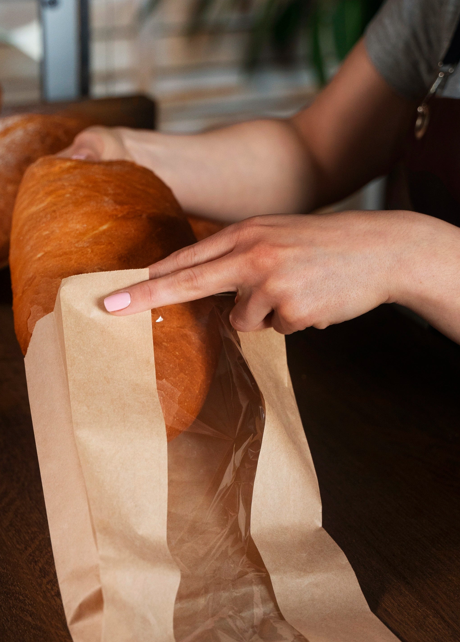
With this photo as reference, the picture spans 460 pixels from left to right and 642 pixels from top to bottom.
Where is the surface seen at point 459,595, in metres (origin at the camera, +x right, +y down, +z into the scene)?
(0.17, 0.20, 0.67)

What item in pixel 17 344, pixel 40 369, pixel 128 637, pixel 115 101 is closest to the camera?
pixel 128 637

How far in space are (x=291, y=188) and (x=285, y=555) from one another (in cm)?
71

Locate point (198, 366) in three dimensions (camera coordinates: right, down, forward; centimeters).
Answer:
(-3, 4, 74)

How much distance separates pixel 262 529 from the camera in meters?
0.68

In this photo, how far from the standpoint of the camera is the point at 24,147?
1.14 metres

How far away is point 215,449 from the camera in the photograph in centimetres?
73

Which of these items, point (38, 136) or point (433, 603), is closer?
point (433, 603)

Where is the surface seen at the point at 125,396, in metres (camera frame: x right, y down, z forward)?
(-0.08, 0.06, 0.66)

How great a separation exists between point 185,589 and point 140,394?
0.47 ft

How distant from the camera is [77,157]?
3.35 ft

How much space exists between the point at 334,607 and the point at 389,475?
188 millimetres

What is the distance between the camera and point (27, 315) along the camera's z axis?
0.79m

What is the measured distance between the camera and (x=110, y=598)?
59 cm

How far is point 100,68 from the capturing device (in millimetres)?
3126

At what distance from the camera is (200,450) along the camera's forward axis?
73 cm

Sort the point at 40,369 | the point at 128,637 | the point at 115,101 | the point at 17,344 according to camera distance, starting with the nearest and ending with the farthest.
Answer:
1. the point at 128,637
2. the point at 40,369
3. the point at 17,344
4. the point at 115,101

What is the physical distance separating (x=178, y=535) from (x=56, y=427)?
12 centimetres

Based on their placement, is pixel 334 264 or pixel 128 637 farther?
pixel 334 264

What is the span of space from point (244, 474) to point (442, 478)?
0.65 ft

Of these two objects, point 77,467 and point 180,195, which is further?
point 180,195

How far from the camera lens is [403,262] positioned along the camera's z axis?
2.34 feet

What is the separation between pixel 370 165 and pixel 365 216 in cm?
63
